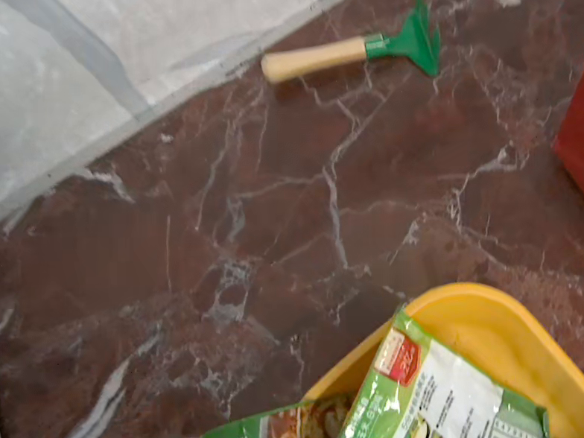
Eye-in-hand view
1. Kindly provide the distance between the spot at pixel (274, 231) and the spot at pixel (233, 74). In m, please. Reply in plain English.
Going straight from the spot at pixel (274, 231) to the spot at pixel (233, 74) covers 0.154 m.
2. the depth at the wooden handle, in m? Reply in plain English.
Seen from the camera, the wooden handle lies at a depth of 0.423 m.
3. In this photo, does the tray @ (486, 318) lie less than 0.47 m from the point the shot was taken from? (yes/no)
Yes.
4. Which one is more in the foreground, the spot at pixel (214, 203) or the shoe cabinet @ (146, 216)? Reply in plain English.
I don't see the shoe cabinet anywhere in the frame.
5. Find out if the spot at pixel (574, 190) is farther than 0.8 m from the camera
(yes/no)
No.
